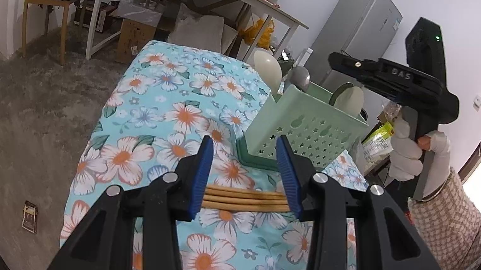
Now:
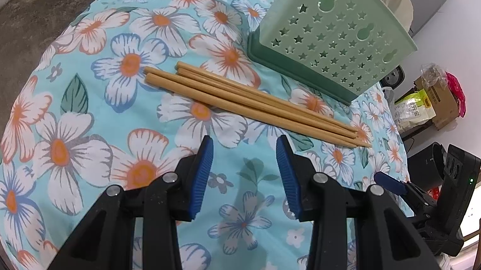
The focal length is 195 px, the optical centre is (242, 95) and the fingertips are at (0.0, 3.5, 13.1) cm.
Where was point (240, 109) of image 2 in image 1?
[247, 207]
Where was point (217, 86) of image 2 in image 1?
[230, 195]
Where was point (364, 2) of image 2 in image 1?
[323, 113]
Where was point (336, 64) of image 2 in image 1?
[305, 155]
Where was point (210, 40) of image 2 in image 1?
[217, 161]
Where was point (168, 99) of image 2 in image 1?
[203, 212]
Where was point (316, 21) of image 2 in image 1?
[289, 134]
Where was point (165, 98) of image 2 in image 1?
[201, 212]
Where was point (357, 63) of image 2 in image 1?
[321, 150]
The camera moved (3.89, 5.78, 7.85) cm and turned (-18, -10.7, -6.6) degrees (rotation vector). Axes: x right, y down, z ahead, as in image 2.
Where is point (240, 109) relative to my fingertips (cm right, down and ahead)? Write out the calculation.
Match in image 1: (247, 207)
Lens distortion: significant, but it mostly cancels in the depth
Without the rotation = (247, 207) rotated by (18, 10.7, 6.6) degrees = (273, 139)
Shift in x = 273 - 240 = 33 px
Pixels from centre = 273 - 242 = 31 px
Depth = (focal length * move right - pixels from centre * move ahead) / shift = (195 * 3.89 - 31 * 7.85) / 33 = (758.55 - 243.35) / 33 = 515.2 / 33 = 15.6 cm
Right of the camera = (x - centre x) * depth / focal length = (240 - 242) * 15.6 / 195 = -0.2 cm
Down from the camera = (y - centre y) * depth / focal length = (109 - 95) * 15.6 / 195 = 1.1 cm
Offset = (right, down, depth) - fingertips = (-0.2, 1.1, 15.6) - (0.0, 3.5, 13.1) = (-0.2, -2.4, 2.5) cm
Between the fingers? no
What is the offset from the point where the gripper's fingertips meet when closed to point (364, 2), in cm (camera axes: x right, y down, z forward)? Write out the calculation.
Match in image 1: (323, 113)
Lens distortion: too large to triangulate
Depth ≈ 14.8 cm
Right of the camera ≈ 12.1 cm
Down from the camera ≈ -9.1 cm
Offset = (right, down, depth) - fingertips = (12.1, -9.1, 14.8) - (0.0, 3.5, 13.1) = (12.1, -12.6, 1.7) cm
Between the fingers? no
